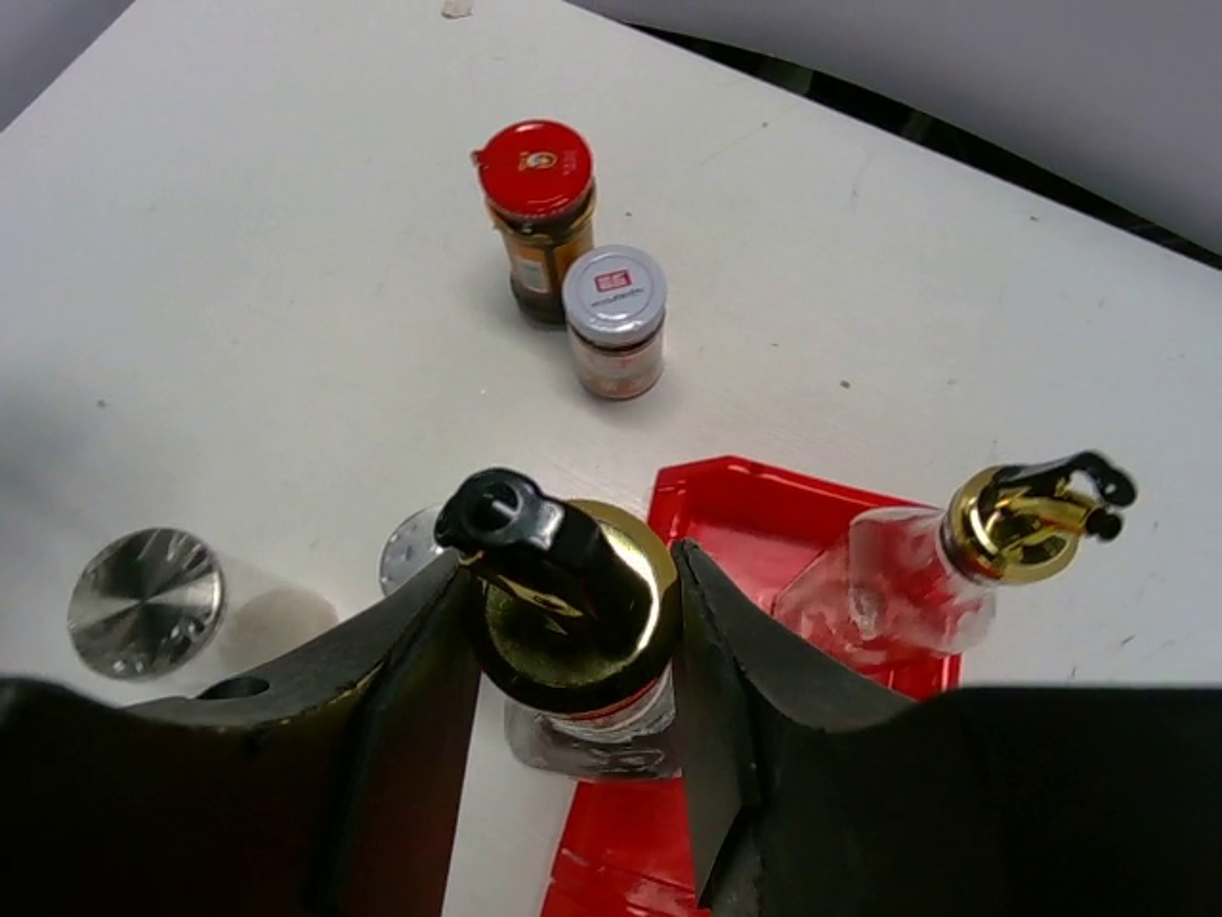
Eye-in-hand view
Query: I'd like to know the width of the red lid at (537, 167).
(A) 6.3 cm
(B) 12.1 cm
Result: (A) 6.3 cm
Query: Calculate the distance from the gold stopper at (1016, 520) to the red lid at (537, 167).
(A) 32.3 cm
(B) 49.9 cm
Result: (A) 32.3 cm
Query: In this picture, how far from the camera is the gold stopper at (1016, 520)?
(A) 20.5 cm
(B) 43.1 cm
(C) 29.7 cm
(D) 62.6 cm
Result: (A) 20.5 cm
